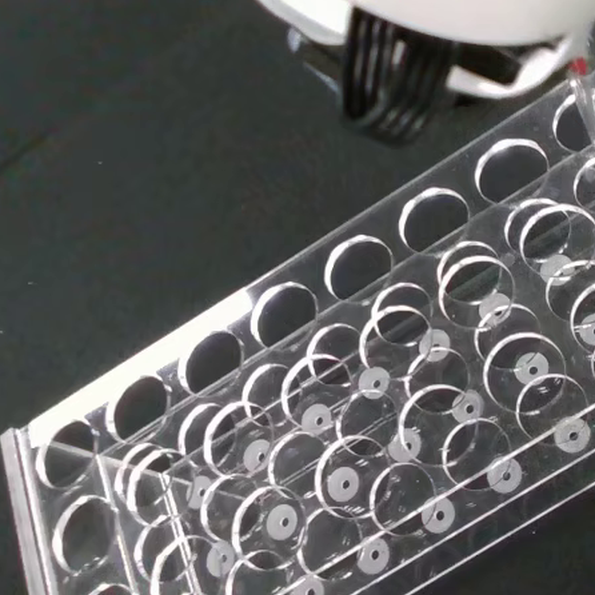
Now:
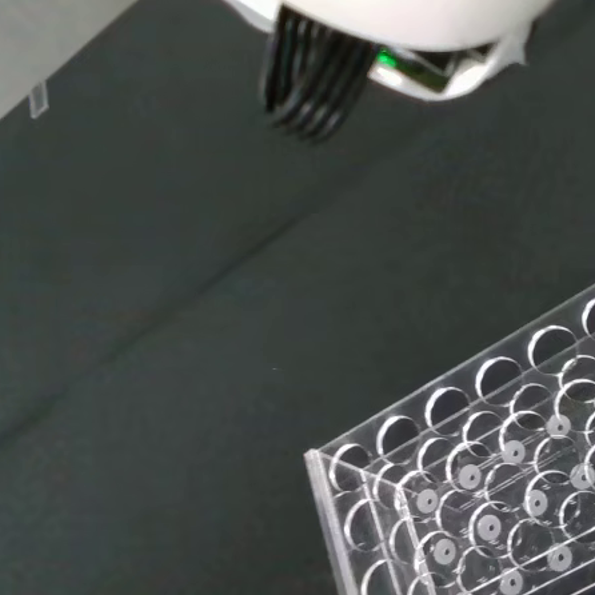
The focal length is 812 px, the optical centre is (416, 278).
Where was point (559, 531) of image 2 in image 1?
[369, 521]
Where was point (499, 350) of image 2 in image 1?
[285, 274]
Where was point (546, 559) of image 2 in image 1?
[356, 559]
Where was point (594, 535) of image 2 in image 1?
[418, 521]
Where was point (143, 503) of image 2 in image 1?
out of view
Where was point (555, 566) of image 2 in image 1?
[368, 567]
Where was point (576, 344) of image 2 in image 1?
[396, 269]
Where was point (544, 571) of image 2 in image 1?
[352, 576]
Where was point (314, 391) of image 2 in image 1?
[49, 353]
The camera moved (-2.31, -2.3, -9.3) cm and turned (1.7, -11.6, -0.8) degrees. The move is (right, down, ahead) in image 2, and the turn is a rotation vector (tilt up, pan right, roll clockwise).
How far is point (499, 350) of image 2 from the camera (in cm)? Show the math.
Match in image 1: (285, 274)
Lens distortion: small
With the camera's turn undone = (285, 274) rotated by (-1.7, 11.6, 0.8) degrees = (450, 297)
Disparity in y = 297 - 350 = -53 px
Pixels from centre = 297 - 278 = 19 px
Depth = (focal length * move down - pixels from centre * move ahead) / disparity = (812 * (-2.3) - 19 * (-9.3)) / (-53) = (-1867.6 - (-176.7)) / (-53) = -1690.9 / (-53) = 31.9 cm
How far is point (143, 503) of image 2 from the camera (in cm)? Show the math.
Match in image 1: out of view, so can't triangulate
Depth by eye ≈ 47.5 cm
